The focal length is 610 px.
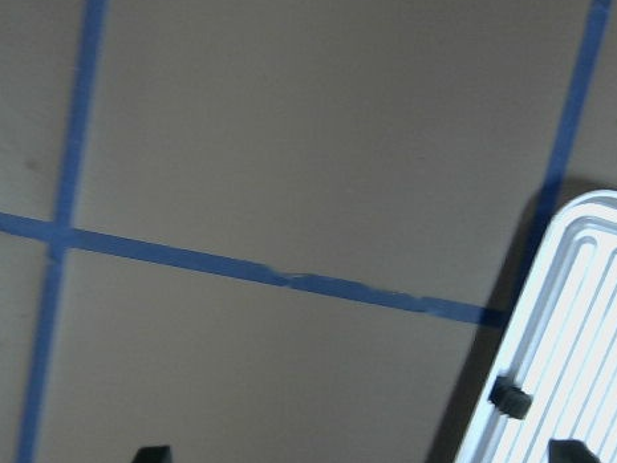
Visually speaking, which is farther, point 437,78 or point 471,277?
point 471,277

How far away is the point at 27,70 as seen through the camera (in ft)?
0.966

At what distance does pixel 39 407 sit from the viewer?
0.329m

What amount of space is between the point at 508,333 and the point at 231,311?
0.146 meters

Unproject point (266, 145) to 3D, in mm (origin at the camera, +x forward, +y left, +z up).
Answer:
(305, 21, 43)

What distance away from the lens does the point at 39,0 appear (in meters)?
0.288

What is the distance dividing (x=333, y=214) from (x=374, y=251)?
1.15 inches

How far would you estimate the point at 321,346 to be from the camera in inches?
12.89

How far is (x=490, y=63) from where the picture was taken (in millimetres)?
301

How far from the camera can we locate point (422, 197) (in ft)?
1.028

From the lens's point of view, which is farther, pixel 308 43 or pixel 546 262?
pixel 546 262

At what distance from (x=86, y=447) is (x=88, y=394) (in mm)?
31

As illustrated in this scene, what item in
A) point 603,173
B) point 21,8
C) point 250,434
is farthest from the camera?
point 250,434

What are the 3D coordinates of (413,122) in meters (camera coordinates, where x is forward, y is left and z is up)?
(0.306, -0.052, 0.054)

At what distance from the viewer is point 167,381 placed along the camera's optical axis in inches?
12.93

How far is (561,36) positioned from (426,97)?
0.238 feet

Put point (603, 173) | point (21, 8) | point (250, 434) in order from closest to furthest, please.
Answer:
point (21, 8) → point (603, 173) → point (250, 434)

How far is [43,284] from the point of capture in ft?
1.035

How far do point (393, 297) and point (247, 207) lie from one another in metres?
0.090

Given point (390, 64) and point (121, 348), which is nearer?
point (390, 64)

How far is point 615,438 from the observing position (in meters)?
0.343

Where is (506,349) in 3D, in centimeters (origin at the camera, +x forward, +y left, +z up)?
(32.3, -10.4, -6.2)

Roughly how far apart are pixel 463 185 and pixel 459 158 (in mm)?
14
